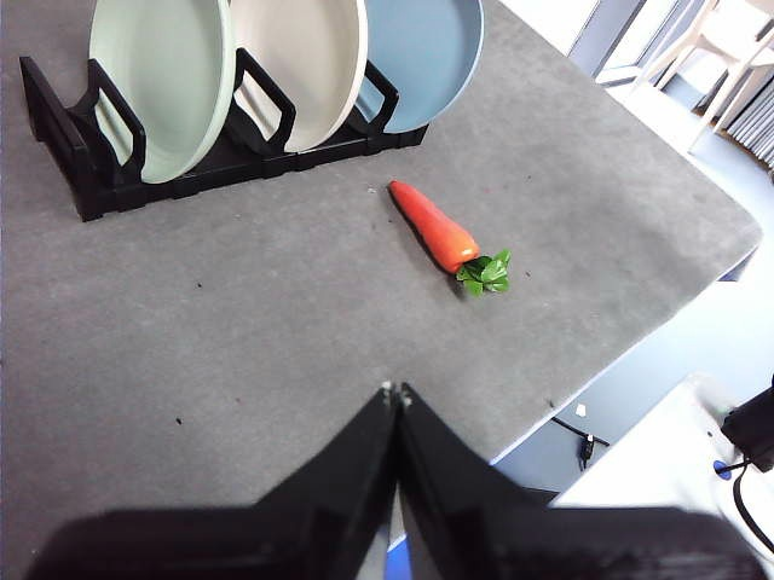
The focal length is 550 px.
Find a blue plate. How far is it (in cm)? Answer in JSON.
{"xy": [423, 41], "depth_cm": 64.0}
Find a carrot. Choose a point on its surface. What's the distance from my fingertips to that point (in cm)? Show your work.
Where the fingertips would meet: at (395, 401), depth ≈ 13.3 cm
Carrot: at (452, 247), depth ≈ 55.0 cm
Ahead = object depth - fingertip depth = 55.0 - 13.3 = 41.7 cm
Right of the fingertips ≈ 5.7 cm
Down from the fingertips ≈ -7.1 cm
Total distance = √(ahead² + right² + down²) = √(41.7² + 5.7² + (-7.1)²) = 42.7 cm
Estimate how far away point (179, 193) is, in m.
0.51
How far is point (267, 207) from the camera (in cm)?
54.4
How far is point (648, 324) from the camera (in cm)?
63.3
